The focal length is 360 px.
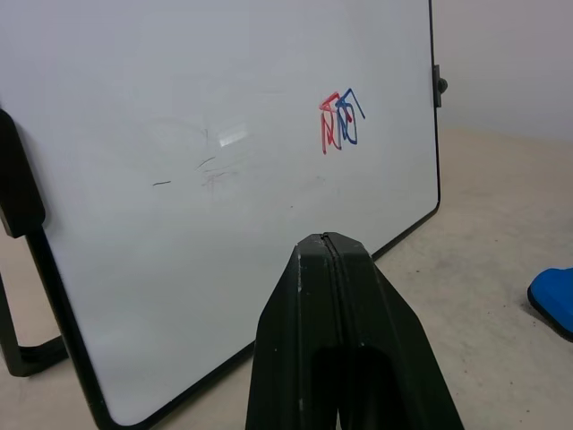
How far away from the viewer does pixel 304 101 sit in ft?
0.617

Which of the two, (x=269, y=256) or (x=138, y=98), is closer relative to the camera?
(x=138, y=98)

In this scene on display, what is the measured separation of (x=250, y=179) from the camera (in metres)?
0.167

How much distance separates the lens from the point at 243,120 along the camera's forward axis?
16.2 cm

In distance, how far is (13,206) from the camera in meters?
0.105

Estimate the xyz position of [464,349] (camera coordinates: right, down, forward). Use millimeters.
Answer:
(88, 66, 172)

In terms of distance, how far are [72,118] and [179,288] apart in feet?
0.245

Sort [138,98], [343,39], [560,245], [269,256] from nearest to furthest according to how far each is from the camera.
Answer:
[138,98] → [269,256] → [343,39] → [560,245]

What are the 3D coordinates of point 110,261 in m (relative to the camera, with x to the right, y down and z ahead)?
(-0.064, 0.016, 0.128)

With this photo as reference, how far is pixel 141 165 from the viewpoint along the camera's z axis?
0.433ft

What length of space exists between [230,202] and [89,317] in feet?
0.234

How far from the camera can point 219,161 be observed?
15.5 centimetres

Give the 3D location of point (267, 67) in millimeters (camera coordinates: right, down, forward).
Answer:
(-9, -72, 169)

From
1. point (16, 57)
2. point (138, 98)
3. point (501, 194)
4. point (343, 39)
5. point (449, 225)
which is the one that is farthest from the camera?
point (501, 194)

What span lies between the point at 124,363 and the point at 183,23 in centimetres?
13.6

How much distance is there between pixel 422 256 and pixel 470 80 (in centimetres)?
47.7

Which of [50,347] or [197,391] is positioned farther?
[50,347]

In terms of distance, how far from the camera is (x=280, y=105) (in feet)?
0.580

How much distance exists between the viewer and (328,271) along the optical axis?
7.2 centimetres

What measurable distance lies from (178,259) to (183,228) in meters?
0.013

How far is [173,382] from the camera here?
150mm

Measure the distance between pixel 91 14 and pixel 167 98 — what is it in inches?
1.39

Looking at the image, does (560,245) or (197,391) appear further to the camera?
(560,245)
